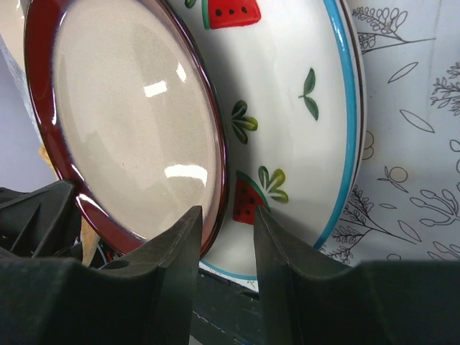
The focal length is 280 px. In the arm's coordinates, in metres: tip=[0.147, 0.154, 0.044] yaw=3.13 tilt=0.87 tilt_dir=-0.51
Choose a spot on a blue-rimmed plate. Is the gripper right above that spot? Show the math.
Blue-rimmed plate: at (282, 60)
Going straight down, the gripper lands at: (227, 211)
Offset right in the picture ~ 0.015 m
Offset up in the picture ~ 0.074 m
Picture right, in the arm's axes = (cos(yaw), sin(yaw)) = (cos(3.13), sin(3.13)) = (-1.000, 0.012)
Picture up, in the arm's axes = (-sin(yaw), cos(yaw)) = (-0.012, -1.000)
Move = offset right * picture right + offset up * picture up = 0.015 * (-1.000, 0.012) + 0.074 * (-0.012, -1.000) = (-0.016, -0.074) m
Goal = tip + move = (0.147, 0.154) + (-0.016, -0.074) = (0.131, 0.080) m
Length of the move = sqrt((-0.016)**2 + (-0.074)**2) = 0.076 m
Lined up (within 0.02 m)? 0.076 >= 0.02, so no
